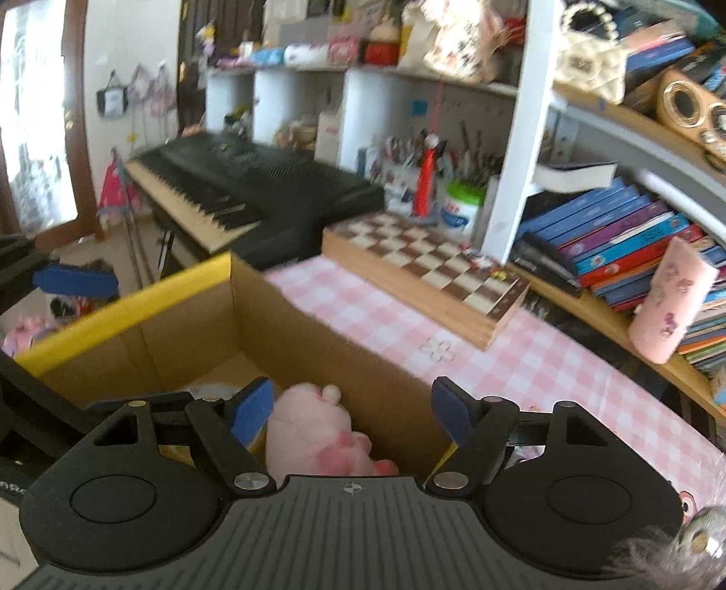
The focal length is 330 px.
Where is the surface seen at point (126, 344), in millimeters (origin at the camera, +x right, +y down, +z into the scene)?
(-175, 34, 223)

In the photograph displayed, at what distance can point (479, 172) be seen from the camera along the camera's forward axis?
627 mm

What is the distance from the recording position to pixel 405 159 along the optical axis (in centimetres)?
69.4

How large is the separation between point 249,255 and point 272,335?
237 mm

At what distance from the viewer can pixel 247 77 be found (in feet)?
3.525

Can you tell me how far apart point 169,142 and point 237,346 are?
1.066m

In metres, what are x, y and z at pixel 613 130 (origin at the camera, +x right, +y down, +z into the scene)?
(0.400, -0.260, 0.348)

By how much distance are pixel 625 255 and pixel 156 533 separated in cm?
56.7

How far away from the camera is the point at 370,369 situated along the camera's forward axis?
0.669ft

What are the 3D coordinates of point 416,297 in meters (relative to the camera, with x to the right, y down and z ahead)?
(0.082, -0.006, 0.415)

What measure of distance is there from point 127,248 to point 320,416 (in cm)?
217.2

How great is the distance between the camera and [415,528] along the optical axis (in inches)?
1.76

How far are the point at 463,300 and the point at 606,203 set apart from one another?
11.31 inches

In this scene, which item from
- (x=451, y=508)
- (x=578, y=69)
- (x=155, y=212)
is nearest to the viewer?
(x=451, y=508)

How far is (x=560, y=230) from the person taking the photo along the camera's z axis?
451 millimetres

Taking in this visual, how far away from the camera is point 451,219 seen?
1.884ft

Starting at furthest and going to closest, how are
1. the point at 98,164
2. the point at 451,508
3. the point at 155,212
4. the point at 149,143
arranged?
the point at 149,143, the point at 98,164, the point at 155,212, the point at 451,508

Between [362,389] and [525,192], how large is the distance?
1.198ft

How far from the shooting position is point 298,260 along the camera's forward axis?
1.758 ft

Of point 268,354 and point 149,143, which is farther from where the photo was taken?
point 149,143

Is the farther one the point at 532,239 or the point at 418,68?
the point at 532,239

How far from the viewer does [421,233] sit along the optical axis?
1.682ft

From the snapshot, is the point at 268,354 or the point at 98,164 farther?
the point at 98,164
